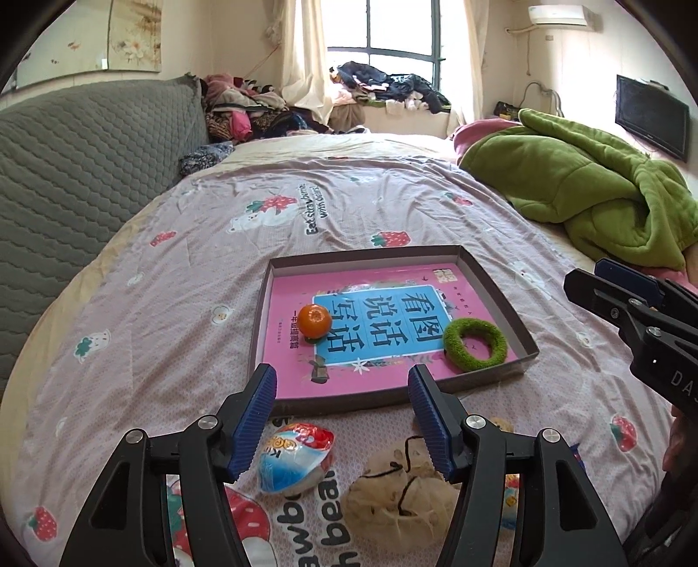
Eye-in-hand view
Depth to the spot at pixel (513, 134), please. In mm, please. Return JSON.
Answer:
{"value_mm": 607}
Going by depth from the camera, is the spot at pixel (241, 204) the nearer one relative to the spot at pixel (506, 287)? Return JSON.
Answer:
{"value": false}
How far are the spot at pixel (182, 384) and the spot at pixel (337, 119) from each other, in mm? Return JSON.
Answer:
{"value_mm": 2654}
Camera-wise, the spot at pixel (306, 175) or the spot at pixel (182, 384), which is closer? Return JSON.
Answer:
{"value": "spot at pixel (182, 384)"}
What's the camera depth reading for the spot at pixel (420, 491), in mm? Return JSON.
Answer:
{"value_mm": 141}
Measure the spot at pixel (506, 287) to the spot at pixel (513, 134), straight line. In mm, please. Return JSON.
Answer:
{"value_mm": 624}
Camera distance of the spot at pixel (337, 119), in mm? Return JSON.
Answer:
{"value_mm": 2174}
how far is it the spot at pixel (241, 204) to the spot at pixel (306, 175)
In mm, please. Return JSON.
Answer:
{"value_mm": 235}
